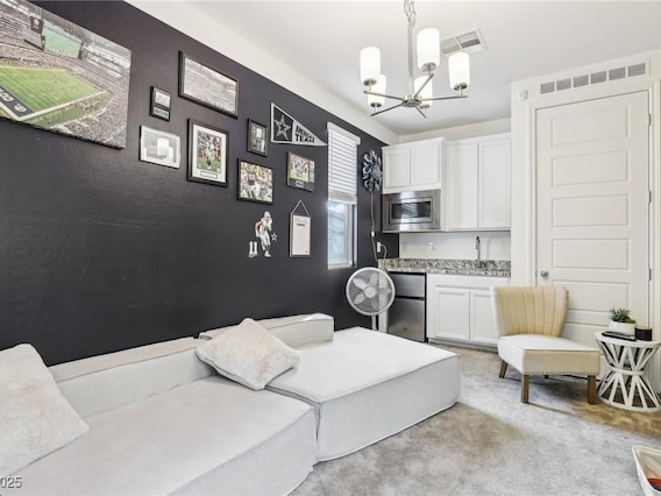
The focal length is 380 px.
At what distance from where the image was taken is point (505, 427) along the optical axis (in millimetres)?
2265

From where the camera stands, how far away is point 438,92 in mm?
3670

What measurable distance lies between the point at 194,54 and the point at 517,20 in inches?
86.4

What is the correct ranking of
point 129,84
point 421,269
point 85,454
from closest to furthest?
point 85,454 < point 129,84 < point 421,269

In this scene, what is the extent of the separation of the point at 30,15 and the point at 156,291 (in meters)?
1.48

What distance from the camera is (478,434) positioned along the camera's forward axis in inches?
85.6

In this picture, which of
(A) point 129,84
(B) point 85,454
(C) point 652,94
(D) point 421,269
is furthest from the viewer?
(D) point 421,269

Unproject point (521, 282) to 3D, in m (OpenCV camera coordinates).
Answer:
(1.79, 0.32, 3.53)

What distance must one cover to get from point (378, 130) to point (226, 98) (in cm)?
241

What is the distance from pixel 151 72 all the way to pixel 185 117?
303 millimetres

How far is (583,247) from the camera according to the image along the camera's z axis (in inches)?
129

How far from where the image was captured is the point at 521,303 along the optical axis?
320cm

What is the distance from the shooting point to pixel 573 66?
326cm

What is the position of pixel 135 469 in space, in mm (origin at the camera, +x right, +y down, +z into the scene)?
(-645, 733, 1239)

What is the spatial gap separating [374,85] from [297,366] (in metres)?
1.73

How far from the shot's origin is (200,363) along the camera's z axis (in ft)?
7.10

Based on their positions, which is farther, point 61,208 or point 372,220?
point 372,220

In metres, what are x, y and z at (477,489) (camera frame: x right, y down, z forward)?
(0.65, 1.07, 1.67)

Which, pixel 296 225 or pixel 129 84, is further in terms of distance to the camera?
pixel 296 225

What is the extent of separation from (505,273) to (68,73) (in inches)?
158

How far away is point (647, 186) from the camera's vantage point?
3033 mm

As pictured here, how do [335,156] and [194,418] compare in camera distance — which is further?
[335,156]

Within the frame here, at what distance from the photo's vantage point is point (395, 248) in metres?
5.04
